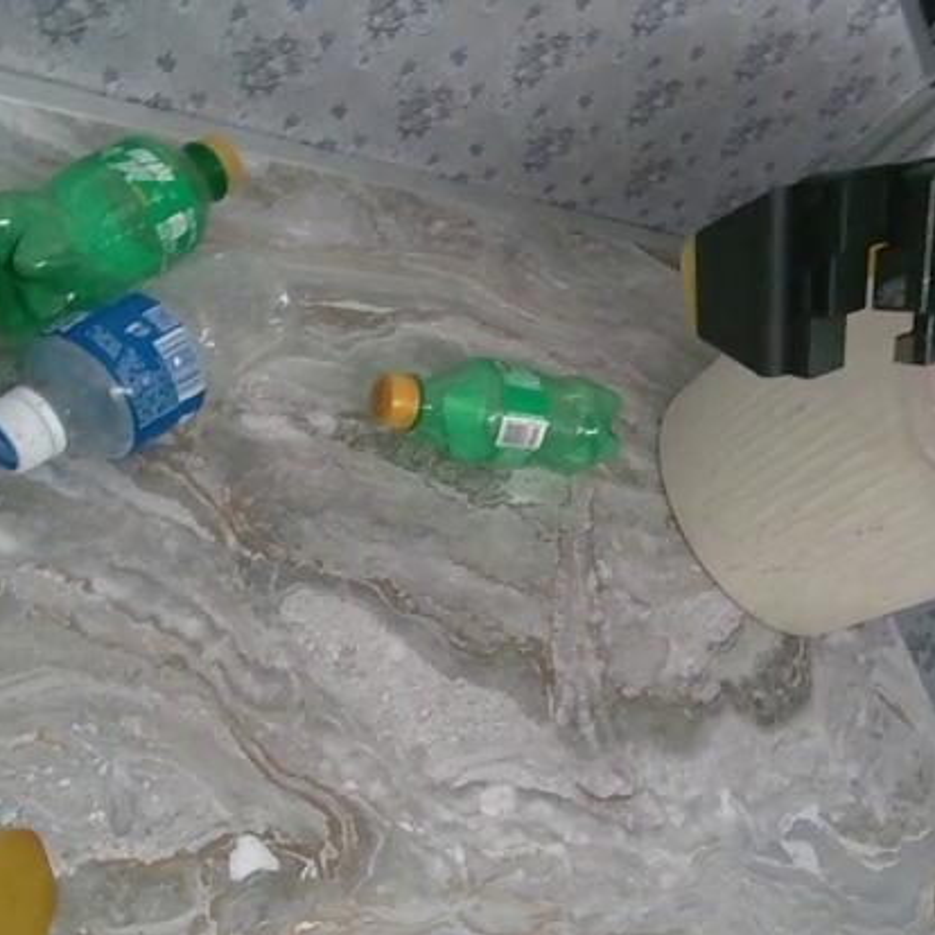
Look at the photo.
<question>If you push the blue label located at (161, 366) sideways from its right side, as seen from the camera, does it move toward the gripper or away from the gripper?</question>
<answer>away from the gripper</answer>
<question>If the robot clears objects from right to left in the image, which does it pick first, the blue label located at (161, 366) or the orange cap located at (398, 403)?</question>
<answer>the orange cap</answer>
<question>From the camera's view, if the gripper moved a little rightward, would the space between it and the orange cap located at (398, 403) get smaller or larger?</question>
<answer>larger</answer>
